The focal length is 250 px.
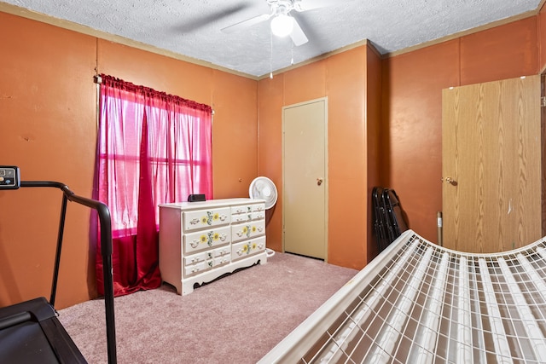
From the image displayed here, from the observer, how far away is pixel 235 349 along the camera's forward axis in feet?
5.49

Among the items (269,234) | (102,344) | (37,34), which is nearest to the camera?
(102,344)

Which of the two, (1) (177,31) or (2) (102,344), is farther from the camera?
(1) (177,31)

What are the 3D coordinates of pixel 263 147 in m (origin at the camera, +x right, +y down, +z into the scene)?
(-0.16, -0.55, 4.02)

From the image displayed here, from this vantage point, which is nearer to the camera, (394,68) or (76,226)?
(76,226)

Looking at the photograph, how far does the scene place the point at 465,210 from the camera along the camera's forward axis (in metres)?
2.48

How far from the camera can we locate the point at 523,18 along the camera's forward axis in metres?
2.44

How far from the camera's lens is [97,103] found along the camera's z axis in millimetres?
2492

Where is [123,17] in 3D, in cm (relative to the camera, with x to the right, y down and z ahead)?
(-139, -153, 236)

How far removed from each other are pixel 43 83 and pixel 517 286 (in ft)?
12.2

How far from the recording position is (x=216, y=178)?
138 inches

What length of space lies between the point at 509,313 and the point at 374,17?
2.56 metres

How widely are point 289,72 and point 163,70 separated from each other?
1696 mm

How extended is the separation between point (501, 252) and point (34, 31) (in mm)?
4376

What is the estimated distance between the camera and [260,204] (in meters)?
3.29

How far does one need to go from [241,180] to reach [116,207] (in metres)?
1.72

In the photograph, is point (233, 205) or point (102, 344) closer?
point (102, 344)

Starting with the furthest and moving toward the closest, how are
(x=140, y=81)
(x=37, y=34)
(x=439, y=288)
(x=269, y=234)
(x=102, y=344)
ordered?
(x=269, y=234)
(x=140, y=81)
(x=37, y=34)
(x=102, y=344)
(x=439, y=288)

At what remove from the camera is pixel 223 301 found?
7.62ft

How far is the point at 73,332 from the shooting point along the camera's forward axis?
1889 mm

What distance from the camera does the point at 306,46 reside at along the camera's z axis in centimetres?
304

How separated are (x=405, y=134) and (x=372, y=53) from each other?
1.07 m

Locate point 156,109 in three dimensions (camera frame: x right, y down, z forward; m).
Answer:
(-1.30, -0.81, 2.83)
